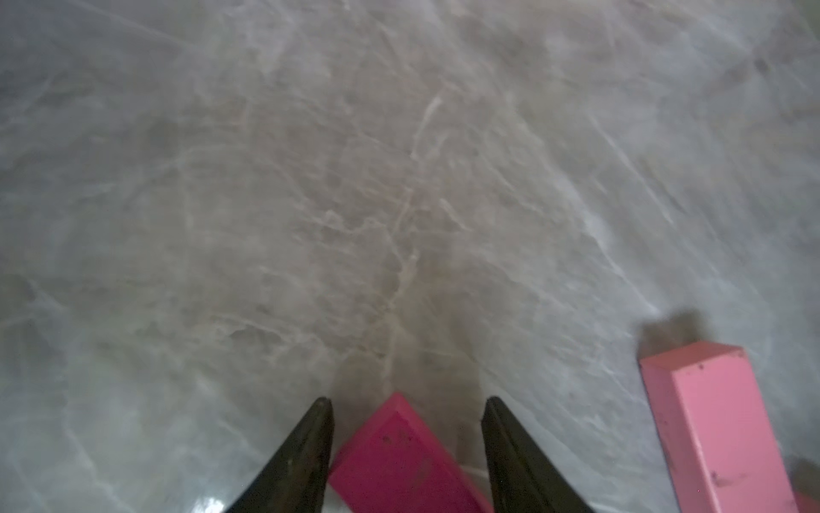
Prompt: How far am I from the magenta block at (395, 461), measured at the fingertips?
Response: 1.3 centimetres.

